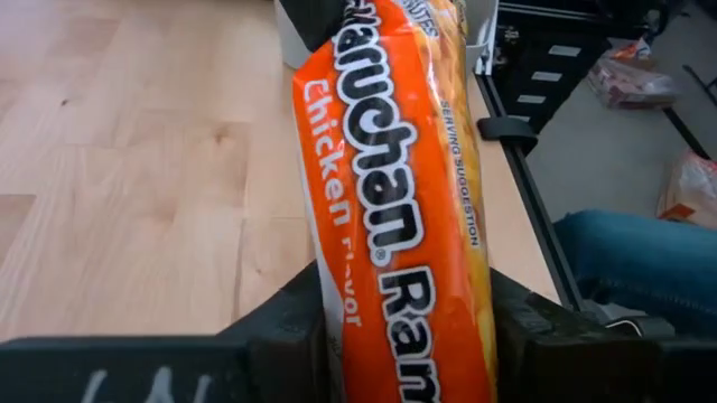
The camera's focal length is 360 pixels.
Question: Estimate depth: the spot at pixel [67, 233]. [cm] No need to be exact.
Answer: 24 centimetres

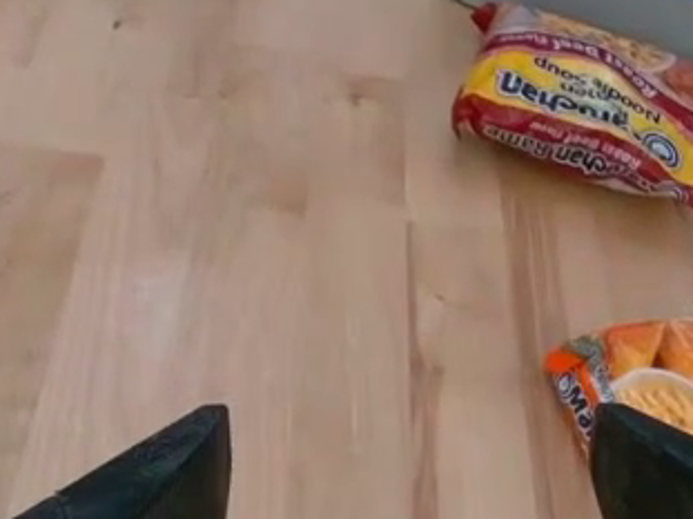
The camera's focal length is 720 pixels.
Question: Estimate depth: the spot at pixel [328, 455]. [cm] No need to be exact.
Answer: 26 centimetres

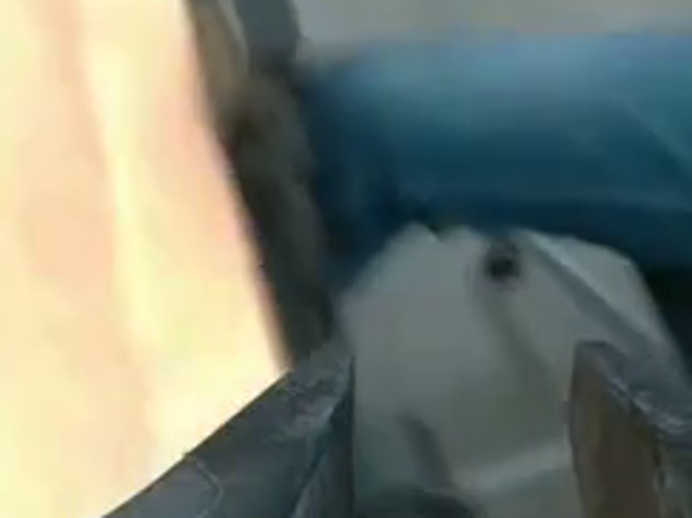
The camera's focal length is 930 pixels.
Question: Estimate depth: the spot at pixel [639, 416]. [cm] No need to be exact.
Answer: 8 centimetres

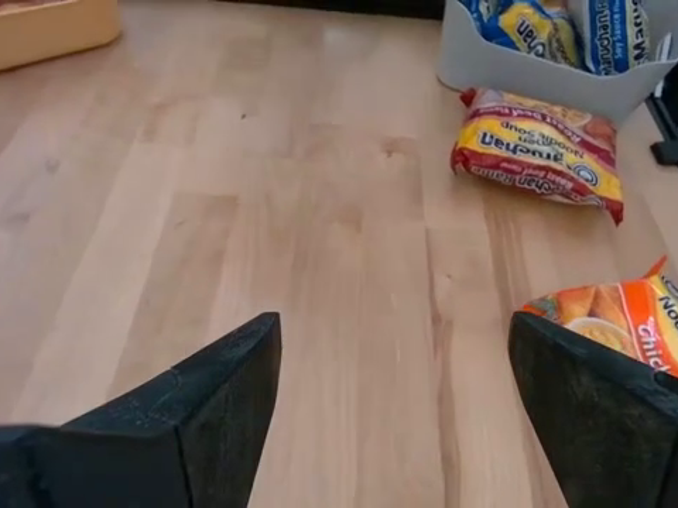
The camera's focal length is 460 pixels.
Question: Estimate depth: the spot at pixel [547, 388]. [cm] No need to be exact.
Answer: 9 centimetres

